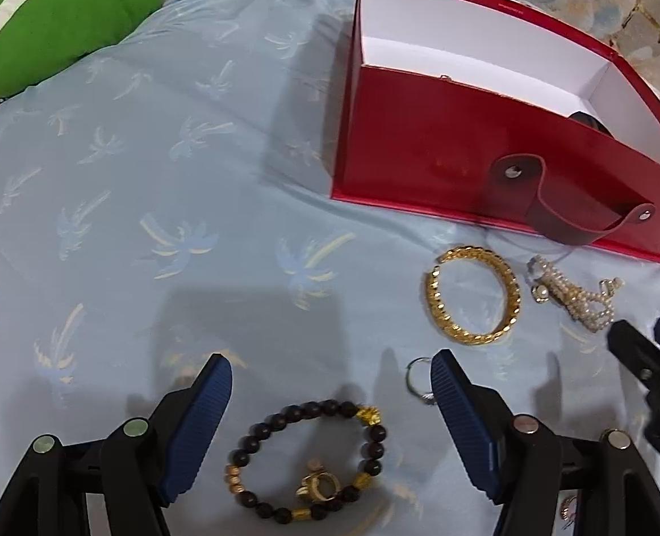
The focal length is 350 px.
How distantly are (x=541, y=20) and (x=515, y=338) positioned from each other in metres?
0.347

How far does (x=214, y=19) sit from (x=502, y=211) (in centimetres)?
37.8

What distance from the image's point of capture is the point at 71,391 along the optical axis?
0.138 metres

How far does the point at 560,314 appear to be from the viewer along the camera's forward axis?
0.185m

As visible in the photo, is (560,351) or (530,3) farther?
(530,3)

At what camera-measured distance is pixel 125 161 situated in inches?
8.49

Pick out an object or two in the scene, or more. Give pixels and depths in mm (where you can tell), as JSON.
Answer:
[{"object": "red box", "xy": [448, 160], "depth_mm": 177}, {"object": "bead bracelet", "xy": [308, 462]}]

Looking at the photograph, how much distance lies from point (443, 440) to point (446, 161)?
145 mm

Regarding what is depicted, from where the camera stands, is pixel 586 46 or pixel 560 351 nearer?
pixel 560 351

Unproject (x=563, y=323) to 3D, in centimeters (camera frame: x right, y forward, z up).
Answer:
(14.6, 18.2, -3.6)

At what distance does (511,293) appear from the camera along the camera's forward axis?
7.35 inches

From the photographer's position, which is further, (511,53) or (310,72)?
(511,53)

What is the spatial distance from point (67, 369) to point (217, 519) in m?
0.110

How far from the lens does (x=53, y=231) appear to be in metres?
0.182

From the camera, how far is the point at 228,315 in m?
0.169

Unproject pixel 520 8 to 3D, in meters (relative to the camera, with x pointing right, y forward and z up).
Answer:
(0.205, 0.254, 0.277)

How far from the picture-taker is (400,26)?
0.307 metres

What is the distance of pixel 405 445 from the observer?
0.476 feet
